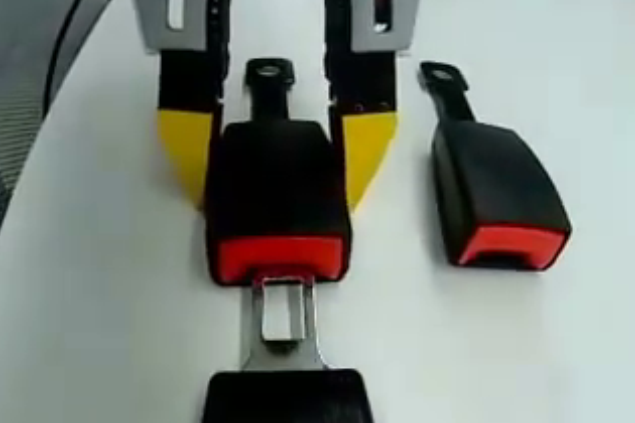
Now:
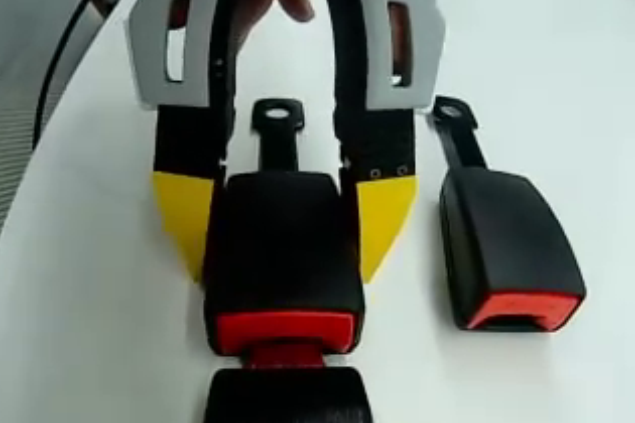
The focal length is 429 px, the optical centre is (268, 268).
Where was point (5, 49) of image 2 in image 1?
[15, 23]
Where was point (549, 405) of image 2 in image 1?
[540, 342]
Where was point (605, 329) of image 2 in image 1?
[593, 271]
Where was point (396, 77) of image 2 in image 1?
[379, 24]
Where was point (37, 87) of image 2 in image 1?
[46, 59]
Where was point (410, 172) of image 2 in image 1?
[392, 108]
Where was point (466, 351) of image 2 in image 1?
[457, 287]
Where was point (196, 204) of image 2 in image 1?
[196, 138]
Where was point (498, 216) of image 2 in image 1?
[486, 160]
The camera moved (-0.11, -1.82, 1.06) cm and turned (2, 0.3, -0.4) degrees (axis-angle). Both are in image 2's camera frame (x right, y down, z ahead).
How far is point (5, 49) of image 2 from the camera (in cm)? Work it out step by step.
Same point in image 1: (15, 23)
Lens distortion: too large to triangulate
Estimated depth ≈ 22.7 cm
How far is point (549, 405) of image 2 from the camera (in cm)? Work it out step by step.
Same point in image 1: (540, 342)
Lens distortion: too large to triangulate
Estimated depth ≈ 13.6 cm
